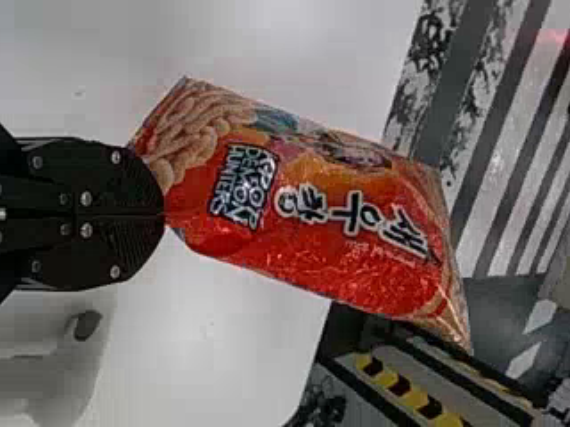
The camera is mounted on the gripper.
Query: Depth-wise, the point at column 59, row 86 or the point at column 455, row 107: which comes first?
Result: point at column 59, row 86
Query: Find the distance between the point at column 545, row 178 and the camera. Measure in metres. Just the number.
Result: 3.82
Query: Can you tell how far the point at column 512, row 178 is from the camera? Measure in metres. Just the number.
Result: 3.17
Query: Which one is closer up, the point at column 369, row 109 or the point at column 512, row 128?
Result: point at column 369, row 109
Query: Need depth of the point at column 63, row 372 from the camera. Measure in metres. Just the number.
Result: 0.28
